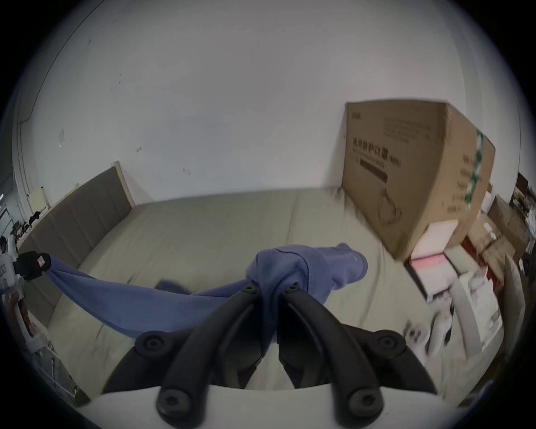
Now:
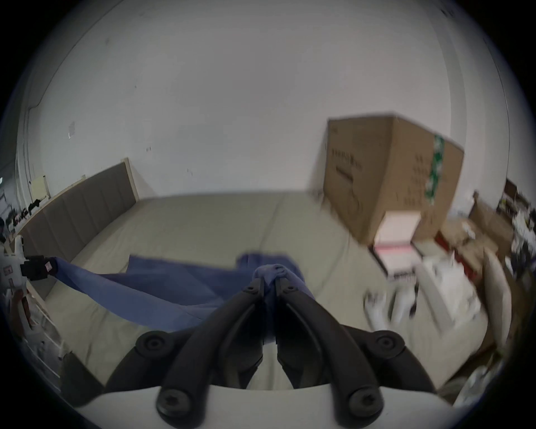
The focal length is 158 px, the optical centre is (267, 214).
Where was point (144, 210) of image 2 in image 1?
[141, 217]
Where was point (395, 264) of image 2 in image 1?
[433, 283]
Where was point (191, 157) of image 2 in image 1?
[187, 155]
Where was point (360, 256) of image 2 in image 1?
[398, 276]
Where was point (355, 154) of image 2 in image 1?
[389, 146]
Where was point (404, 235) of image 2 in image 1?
[439, 246]
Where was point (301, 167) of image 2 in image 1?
[317, 159]
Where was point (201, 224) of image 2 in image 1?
[202, 238]
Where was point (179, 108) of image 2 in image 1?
[169, 99]
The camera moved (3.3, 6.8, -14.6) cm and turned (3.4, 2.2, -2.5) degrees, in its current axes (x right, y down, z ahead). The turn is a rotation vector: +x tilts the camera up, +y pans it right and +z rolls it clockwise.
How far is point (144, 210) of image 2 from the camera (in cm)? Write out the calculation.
In image 1: (141, 217)
Lens distortion: too large to triangulate
Estimated depth ≈ 86.1 cm
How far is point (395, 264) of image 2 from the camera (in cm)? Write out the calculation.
In image 1: (433, 283)
Lens distortion: too large to triangulate
Estimated depth ≈ 42.1 cm
